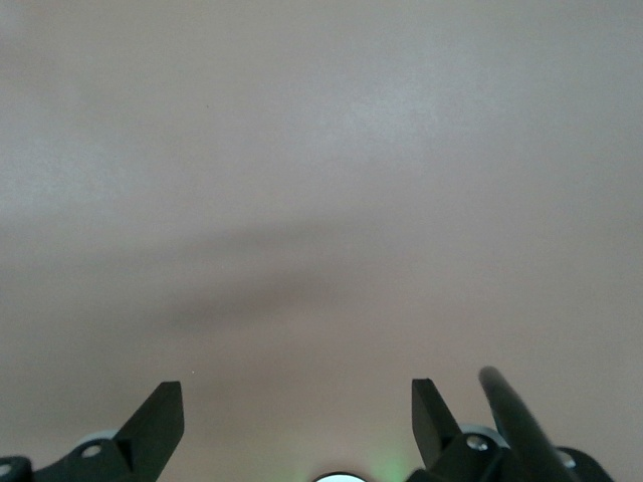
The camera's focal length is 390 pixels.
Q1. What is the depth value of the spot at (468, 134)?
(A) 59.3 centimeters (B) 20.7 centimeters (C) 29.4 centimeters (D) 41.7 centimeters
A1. A

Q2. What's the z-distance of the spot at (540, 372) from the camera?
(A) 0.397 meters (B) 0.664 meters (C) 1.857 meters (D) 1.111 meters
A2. B

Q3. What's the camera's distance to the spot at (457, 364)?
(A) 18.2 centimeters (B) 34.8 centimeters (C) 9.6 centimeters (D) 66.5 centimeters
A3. D

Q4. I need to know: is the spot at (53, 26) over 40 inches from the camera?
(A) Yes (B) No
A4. B

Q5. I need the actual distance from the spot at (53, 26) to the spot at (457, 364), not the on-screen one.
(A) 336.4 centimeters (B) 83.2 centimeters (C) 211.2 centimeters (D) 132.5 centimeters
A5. B

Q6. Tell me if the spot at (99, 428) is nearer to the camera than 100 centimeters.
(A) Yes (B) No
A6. A

